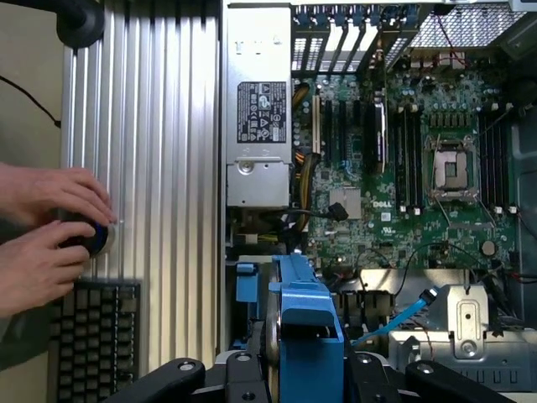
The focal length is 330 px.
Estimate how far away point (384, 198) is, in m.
0.483
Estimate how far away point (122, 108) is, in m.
0.521
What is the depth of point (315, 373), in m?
0.099
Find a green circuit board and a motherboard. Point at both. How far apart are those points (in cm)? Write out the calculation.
Green circuit board: pixel (392, 231), depth ≈ 48.0 cm
Motherboard: pixel (435, 188), depth ≈ 47.9 cm
Gap across the image ≈ 8.8 cm
Depth gap = 48.0 - 47.9 = 0.1 cm
Distance = sqrt(gap across the image^2 + depth gap^2) = sqrt(8.8^2 + 0.1^2) = 8.8 cm
